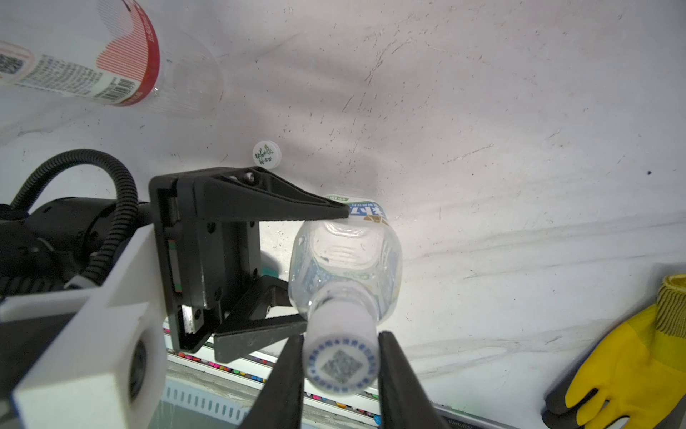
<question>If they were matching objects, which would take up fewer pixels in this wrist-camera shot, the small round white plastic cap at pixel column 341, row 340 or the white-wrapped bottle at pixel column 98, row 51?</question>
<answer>the white-wrapped bottle</answer>
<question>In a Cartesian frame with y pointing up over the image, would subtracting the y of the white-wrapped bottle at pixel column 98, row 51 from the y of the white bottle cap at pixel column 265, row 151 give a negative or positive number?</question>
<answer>negative</answer>
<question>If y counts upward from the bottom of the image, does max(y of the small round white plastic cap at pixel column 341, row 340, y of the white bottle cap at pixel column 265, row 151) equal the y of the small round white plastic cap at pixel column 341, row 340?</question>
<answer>no</answer>
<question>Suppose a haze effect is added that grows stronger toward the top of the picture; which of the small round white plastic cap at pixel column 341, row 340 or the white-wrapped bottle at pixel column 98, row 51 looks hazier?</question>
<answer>the white-wrapped bottle</answer>
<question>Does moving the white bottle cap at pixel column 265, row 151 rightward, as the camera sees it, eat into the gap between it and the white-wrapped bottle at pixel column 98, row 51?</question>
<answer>no</answer>
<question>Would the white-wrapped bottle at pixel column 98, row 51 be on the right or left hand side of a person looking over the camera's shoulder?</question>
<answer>left</answer>
